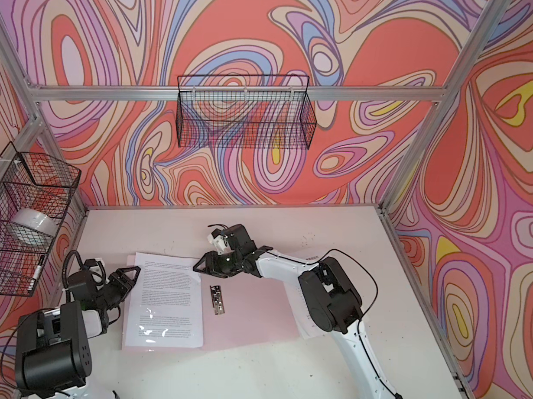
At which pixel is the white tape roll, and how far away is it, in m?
(34, 226), 0.744 m
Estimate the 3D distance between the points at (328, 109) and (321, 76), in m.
0.107
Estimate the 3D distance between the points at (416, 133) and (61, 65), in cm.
110.8
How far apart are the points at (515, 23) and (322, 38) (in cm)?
42.7
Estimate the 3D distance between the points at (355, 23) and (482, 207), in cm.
57.5
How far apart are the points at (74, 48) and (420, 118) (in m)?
1.049
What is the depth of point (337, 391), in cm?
82.2
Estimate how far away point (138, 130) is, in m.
1.038
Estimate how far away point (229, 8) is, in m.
0.798
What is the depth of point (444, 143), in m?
0.985
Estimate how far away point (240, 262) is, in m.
0.864
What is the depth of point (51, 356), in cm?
46.7
